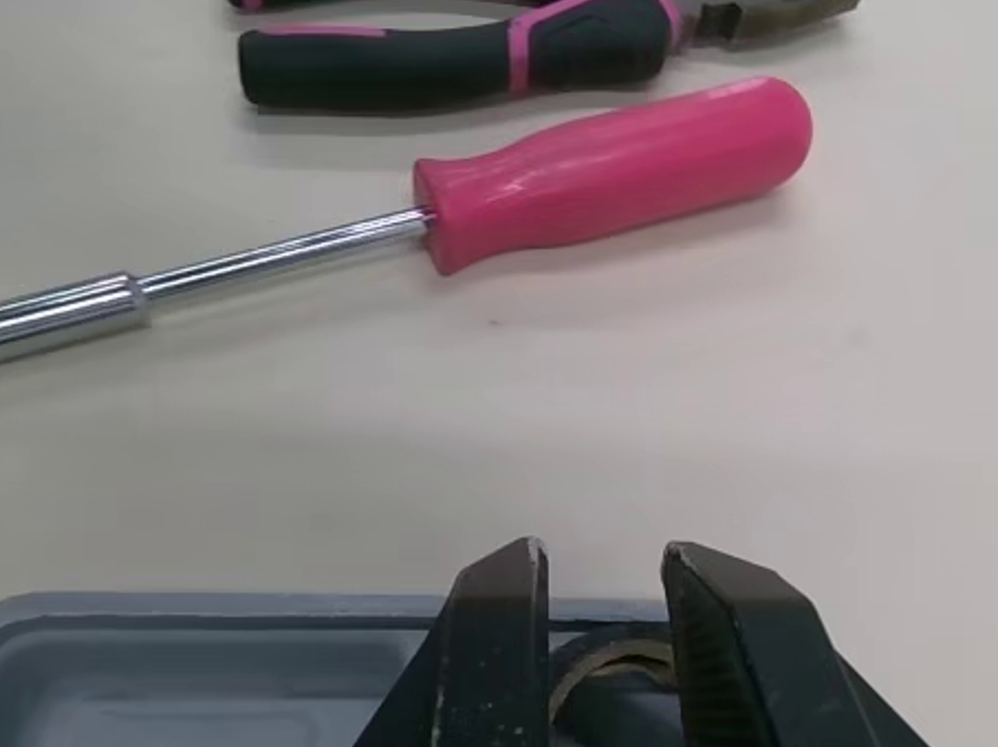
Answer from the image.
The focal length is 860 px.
The distance from the camera to the handle at pixel column 591, row 177 comes out to 16.6 centimetres.
The handle at pixel column 591, row 177 has a width of 2.2 centimetres.
